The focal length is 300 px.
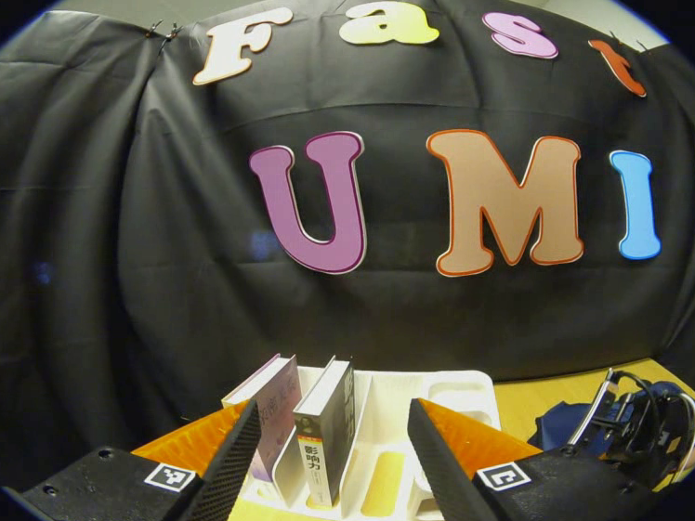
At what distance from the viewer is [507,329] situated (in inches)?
22.86

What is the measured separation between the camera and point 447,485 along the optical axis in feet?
0.224

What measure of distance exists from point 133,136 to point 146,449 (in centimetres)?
90.5

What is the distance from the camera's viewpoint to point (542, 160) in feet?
1.575

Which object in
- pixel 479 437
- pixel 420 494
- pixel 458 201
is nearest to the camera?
pixel 479 437

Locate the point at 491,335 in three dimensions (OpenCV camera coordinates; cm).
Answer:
(32.3, 18.6, 59.1)

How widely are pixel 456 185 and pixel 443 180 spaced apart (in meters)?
0.029

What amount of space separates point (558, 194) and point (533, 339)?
1.219 feet

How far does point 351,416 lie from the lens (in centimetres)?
39.1

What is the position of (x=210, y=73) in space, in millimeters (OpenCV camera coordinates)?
(-392, -636, 645)

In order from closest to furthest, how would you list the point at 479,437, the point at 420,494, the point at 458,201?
the point at 479,437 < the point at 420,494 < the point at 458,201

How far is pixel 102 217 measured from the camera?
558 mm

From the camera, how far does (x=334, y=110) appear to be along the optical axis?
56.9 cm

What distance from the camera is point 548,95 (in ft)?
1.503

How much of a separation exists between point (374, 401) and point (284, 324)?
32.2cm

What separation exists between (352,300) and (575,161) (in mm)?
616

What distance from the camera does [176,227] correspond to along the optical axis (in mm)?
652

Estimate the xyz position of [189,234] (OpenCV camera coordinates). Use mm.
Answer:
(-390, -78, 659)

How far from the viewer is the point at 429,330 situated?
2.019ft

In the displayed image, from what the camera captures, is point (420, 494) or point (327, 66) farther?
point (327, 66)

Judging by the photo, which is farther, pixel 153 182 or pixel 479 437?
pixel 153 182

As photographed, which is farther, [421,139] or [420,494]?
[421,139]

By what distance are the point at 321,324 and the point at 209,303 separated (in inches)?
11.31
